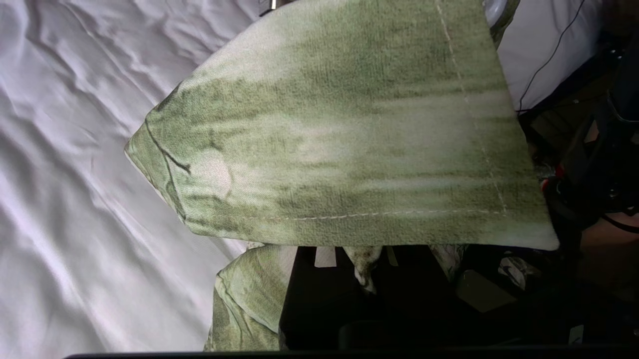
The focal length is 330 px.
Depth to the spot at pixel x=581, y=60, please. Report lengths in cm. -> 98.8 centimetres
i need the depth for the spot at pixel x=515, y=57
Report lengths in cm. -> 92.7 centimetres
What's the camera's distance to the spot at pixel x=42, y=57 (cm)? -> 36.9 centimetres
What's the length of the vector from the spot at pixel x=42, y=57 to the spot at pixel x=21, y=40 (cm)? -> 3.1 centimetres
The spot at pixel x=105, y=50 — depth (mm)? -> 401 millimetres
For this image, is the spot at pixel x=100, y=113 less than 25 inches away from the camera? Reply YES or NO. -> YES
